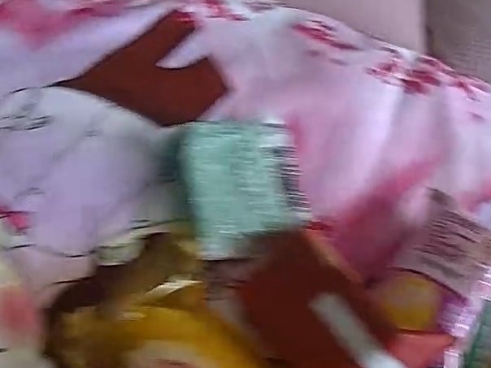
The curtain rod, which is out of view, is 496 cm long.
Operator: How wide do my fingers need to spread to hold the pale green packet at pixel column 235, row 188 (centimetres)? Just the number.
Robot: 5.2
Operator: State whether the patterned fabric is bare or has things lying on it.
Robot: Has things lying on it
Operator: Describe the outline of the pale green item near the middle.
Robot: It is roughly square.
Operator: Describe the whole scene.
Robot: Several small, colourful items that look like packets lie on a pink and white patterned fabric. Most of them are gathered towards the bottom of the view, and the picture is blurry.
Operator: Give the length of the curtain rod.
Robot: 496 cm
